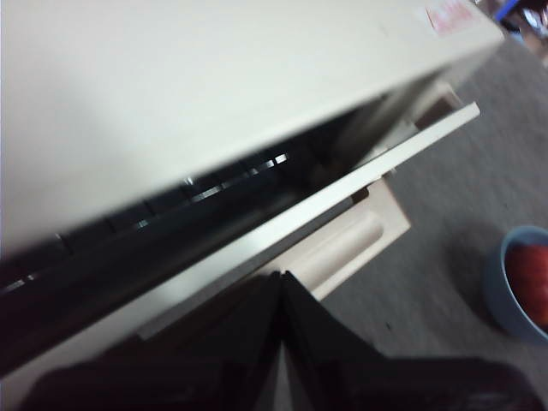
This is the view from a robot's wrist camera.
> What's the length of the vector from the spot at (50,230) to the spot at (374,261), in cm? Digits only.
30.9
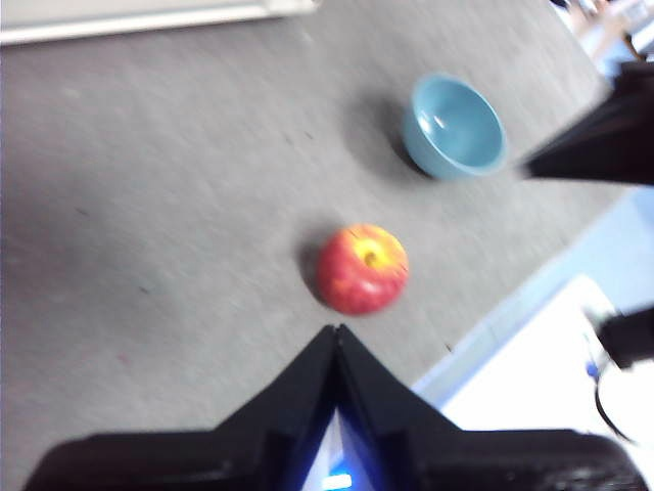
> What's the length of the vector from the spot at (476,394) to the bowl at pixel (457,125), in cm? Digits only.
30.1
